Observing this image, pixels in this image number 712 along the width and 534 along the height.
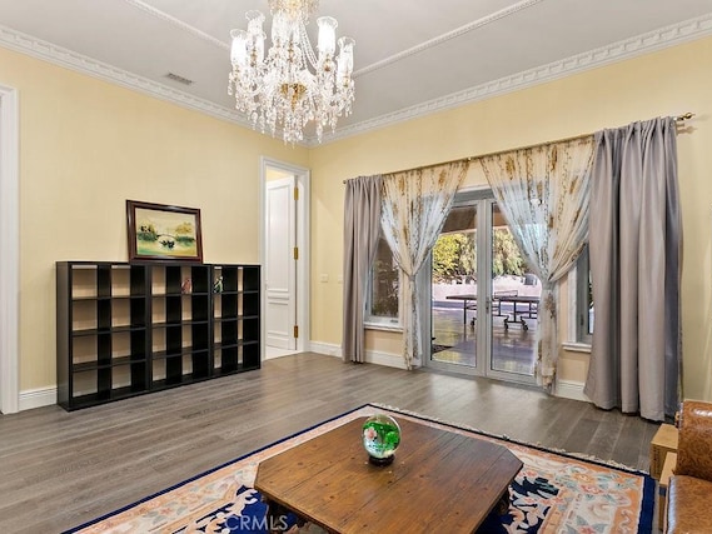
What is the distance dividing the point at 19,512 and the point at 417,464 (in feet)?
7.08

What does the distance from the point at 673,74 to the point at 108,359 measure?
238 inches

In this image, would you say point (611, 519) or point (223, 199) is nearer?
point (611, 519)

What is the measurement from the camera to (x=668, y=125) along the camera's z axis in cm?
354

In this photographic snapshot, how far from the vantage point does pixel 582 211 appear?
159 inches

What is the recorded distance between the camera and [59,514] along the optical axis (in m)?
2.18

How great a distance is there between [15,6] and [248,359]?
4.24 metres

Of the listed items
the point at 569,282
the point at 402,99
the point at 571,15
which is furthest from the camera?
the point at 402,99

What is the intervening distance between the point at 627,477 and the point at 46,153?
547cm

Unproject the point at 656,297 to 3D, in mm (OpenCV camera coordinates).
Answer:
(2589, 258, 3497)

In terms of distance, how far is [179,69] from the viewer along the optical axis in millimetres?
4396

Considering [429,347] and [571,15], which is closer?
[571,15]

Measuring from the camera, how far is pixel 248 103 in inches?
125

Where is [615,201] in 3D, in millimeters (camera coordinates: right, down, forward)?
(2421, -609, 3793)

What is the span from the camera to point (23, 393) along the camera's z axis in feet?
12.6

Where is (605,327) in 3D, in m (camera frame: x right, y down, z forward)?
(2.32, 0.56, 3.78)

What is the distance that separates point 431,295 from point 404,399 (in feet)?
5.57

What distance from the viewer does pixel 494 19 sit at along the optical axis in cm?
351

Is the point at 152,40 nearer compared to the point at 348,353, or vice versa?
the point at 152,40

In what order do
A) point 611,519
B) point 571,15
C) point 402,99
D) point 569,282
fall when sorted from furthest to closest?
point 402,99 → point 569,282 → point 571,15 → point 611,519

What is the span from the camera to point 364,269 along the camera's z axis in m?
5.77

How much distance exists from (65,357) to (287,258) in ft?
11.1

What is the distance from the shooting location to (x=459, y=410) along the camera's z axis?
12.4 feet
